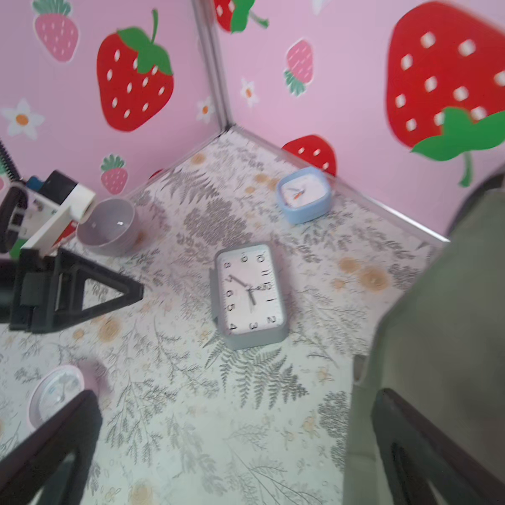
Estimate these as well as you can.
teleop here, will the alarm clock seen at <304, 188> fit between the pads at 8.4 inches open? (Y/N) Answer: Y
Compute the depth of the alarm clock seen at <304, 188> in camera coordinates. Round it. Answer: About 53 centimeters from the camera.
